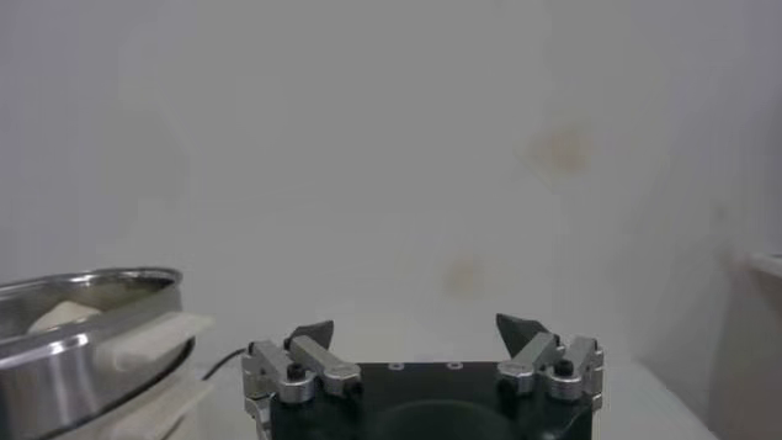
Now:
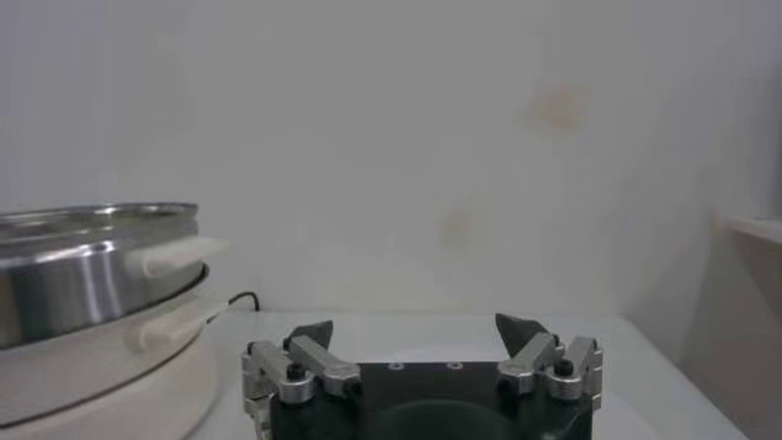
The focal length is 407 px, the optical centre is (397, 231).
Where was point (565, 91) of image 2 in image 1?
[566, 134]
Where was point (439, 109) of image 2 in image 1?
[436, 155]
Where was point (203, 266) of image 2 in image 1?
[188, 342]
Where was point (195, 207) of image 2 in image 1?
[179, 275]
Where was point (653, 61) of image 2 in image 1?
[654, 100]
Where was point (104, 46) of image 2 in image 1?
[95, 104]
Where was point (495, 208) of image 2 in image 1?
[499, 255]
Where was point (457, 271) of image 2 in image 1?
[462, 321]
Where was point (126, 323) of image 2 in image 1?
[101, 422]
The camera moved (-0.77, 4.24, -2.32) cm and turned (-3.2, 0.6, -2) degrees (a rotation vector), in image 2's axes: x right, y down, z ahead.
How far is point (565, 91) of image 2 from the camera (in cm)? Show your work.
Same point in image 1: (566, 134)
Lens distortion: small
Without the rotation = (566, 134) rotated by (3.2, -0.6, 2) degrees = (567, 116)
Shift in y = 116 - 91 = 25 px
Pixels from centre = 116 - 231 = -115 px
Depth = (focal length × move down - pixels from centre × move ahead) / shift = (407 × 4.24 - (-115) × (-2.32)) / 25 = (1725.68 - 266.8) / 25 = 1458.88 / 25 = 58.4 cm
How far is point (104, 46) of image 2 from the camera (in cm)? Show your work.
Same point in image 1: (95, 104)
Lens distortion: small
Without the rotation = (95, 104) rotated by (3.2, -0.6, 2) degrees = (87, 67)
Shift in y = 67 - 46 = 21 px
Pixels from centre = 67 - 231 = -164 px
Depth = (focal length × move down - pixels from centre × move ahead) / shift = (407 × 4.24 - (-164) × (-2.32)) / 21 = (1725.68 - 380.48) / 21 = 1345.2 / 21 = 64.1 cm
